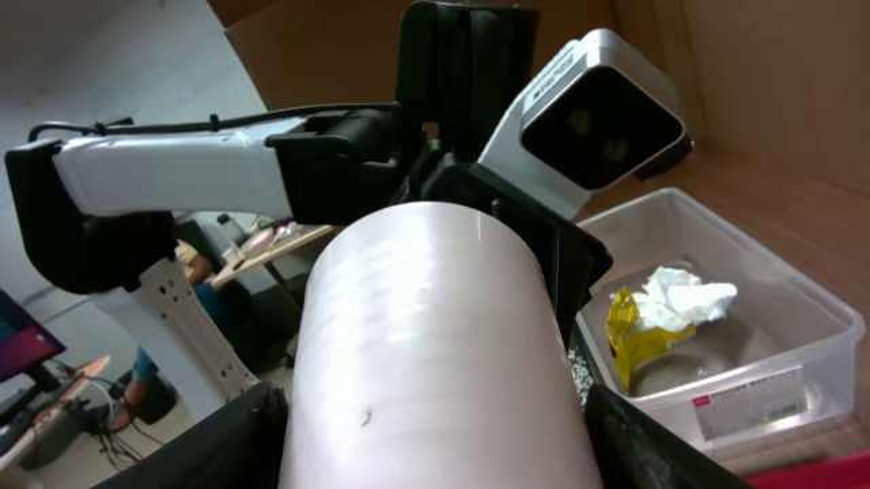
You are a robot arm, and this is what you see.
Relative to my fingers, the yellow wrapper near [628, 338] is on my right.
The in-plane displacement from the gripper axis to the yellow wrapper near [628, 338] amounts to 21.3 cm right and 22.2 cm down.
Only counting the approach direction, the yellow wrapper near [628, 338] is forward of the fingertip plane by 32.2 cm.
